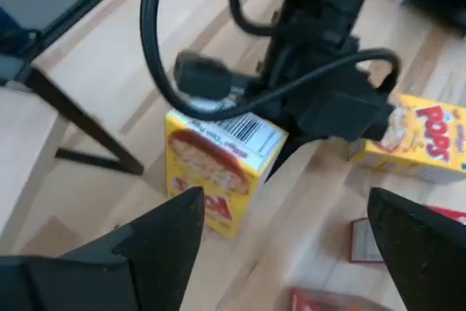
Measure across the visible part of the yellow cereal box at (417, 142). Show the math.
Real size ≈ 8.1 cm
Edge pixels: (410, 174), (428, 100)
Apparent size = √((428 − 410)² + (174 − 100)²) = 76 px
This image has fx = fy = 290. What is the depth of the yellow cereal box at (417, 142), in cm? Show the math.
Depth = focal length × real size ÷ apparent size = 290 × 8.1 ÷ 76 = 30.9 cm
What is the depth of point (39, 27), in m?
0.337
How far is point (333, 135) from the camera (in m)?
0.187
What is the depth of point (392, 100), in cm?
30.1
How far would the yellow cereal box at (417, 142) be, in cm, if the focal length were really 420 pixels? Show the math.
Depth = focal length × real size ÷ apparent size = 420 × 8.1 ÷ 76 = 44.8 cm
